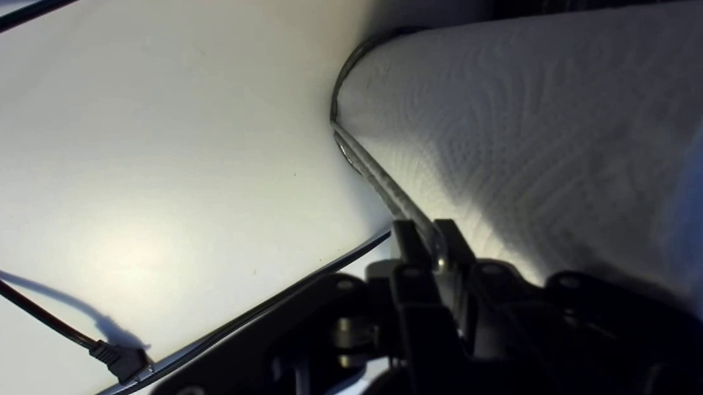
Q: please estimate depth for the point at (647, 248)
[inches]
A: roughly 4.7 inches
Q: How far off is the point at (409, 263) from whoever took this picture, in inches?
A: roughly 5.3 inches
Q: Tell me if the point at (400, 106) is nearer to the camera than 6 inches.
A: no
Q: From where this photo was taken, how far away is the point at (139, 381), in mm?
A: roughly 363 millimetres
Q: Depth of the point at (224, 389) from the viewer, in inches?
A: roughly 3.4 inches
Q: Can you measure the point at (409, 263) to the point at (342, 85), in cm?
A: roughly 23.4 centimetres
